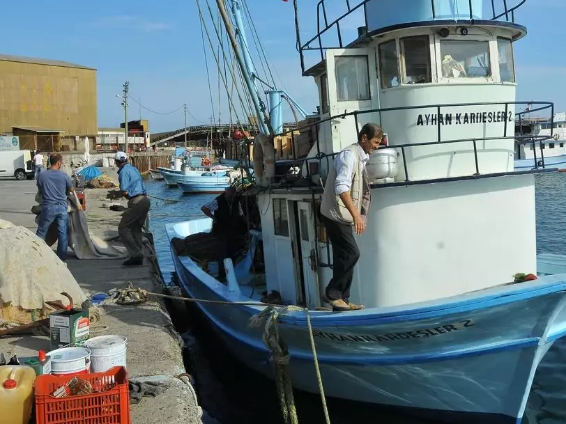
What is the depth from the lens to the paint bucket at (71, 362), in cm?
474.6
